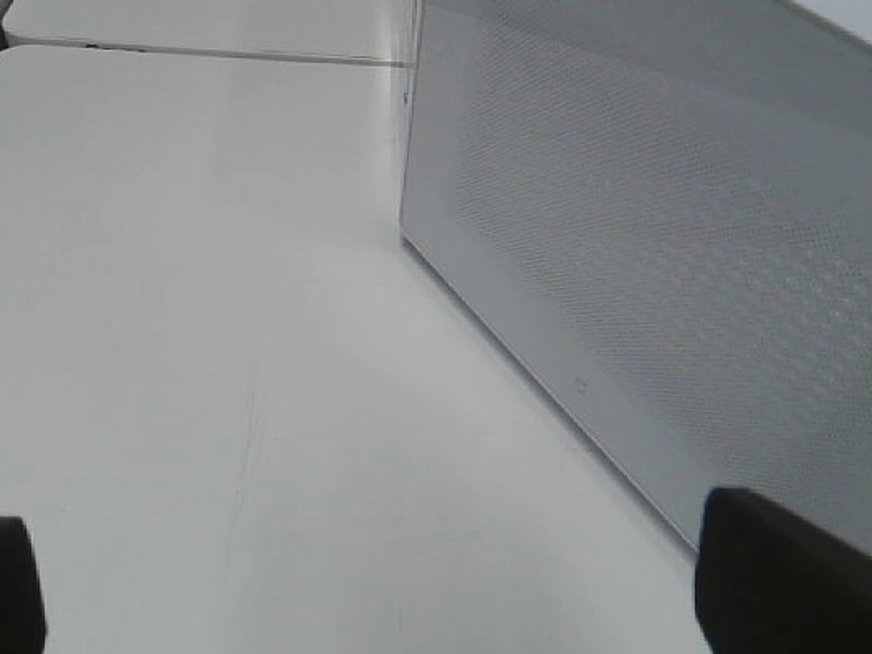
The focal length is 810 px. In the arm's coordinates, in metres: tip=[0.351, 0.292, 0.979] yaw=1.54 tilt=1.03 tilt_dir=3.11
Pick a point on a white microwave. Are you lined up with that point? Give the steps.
White microwave: pixel (654, 189)
Spot straight below the gripper: below the image
Error right in the image ≈ 0.117 m
Error up in the image ≈ 0.214 m
Image right, in the arm's axes = (cos(yaw), sin(yaw)) = (cos(1.54), sin(1.54)) = (0.031, 1.000)
Image up, in the arm's axes = (-sin(yaw), cos(yaw)) = (-1.000, 0.031)
Move = error right × image right + error up × image up = 0.117 × (0.031, 1.000) + 0.214 × (-1.000, 0.031) = (-0.210, 0.124) m
Goal = tip + move = (0.351, 0.292) + (-0.210, 0.124) = (0.141, 0.416) m
Length of the move = √((-0.210)² + 0.124²) = 0.244 m
Lined up (within 0.02 m)? 0.244 ≥ 0.02, so no
